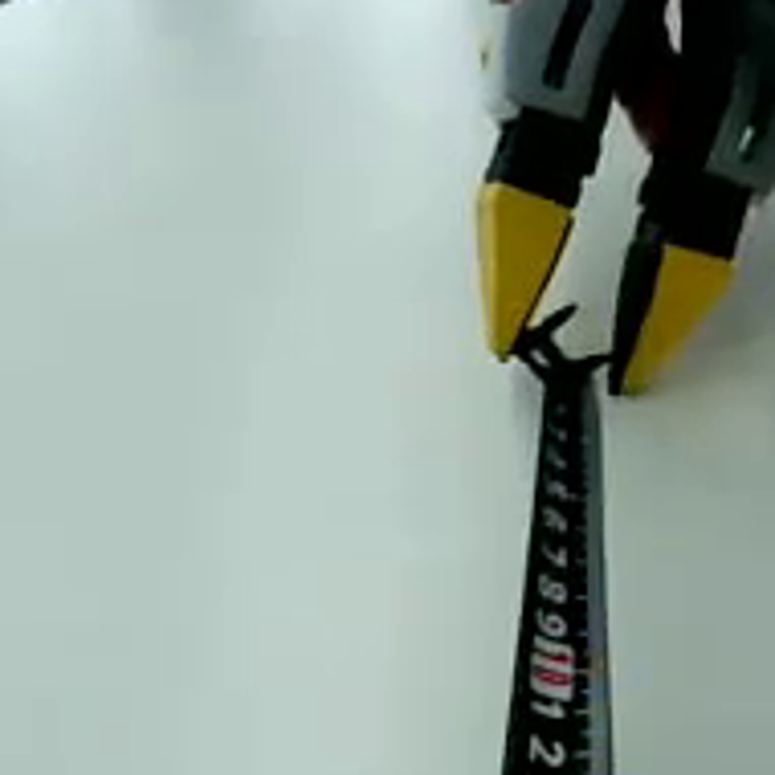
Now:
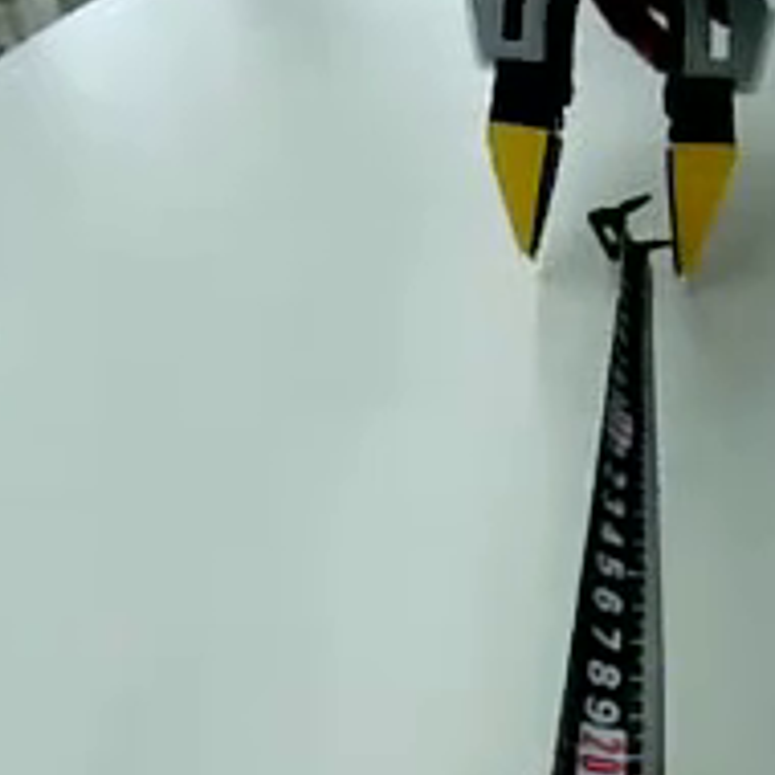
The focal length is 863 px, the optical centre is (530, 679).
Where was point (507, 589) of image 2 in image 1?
[437, 613]
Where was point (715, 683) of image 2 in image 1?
[657, 705]
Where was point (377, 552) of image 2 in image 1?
[299, 577]
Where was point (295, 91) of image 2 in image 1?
[208, 97]
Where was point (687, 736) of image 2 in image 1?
[631, 761]
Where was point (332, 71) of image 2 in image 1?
[246, 76]
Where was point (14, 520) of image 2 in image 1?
out of view
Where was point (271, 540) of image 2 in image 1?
[188, 566]
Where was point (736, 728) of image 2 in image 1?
[681, 751]
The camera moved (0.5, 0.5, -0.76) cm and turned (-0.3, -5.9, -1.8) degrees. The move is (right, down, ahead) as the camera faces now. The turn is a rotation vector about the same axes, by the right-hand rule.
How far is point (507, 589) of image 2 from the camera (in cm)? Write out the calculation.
Match in image 1: (437, 613)
Lens distortion: small
Without the rotation = (437, 613) rotated by (0.3, 5.9, 1.8) degrees = (528, 607)
Parallax in x = 528 - 507 = 21 px
Pixels from centre = 528 - 530 = -2 px
Depth = (focal length * move right - pixels from centre * move ahead) / parallax = (863 * 0.5 - (-2) * (-0.76)) / 21 = (431.5 - 1.52) / 21 = 429.98 / 21 = 20.5 cm
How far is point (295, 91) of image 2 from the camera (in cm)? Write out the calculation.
Match in image 1: (208, 97)
Lens distortion: too large to triangulate
Depth by eye ≈ 44.6 cm
